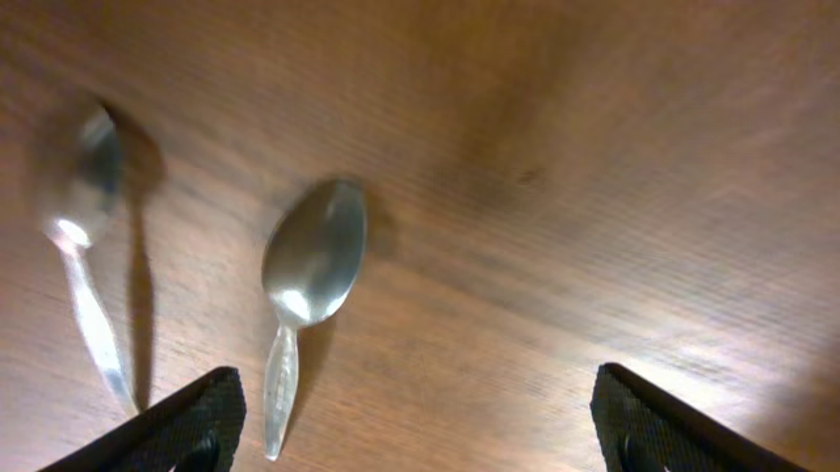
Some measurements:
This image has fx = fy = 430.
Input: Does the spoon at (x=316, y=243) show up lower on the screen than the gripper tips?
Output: No.
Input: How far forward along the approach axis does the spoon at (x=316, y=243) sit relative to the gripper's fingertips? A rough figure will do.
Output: Something like 4 cm.
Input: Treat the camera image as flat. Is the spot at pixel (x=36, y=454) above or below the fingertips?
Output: In the camera image, the spot at pixel (x=36, y=454) is below the fingertips.
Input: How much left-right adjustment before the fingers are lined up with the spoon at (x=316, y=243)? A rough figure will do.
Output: Something like 3 cm left.
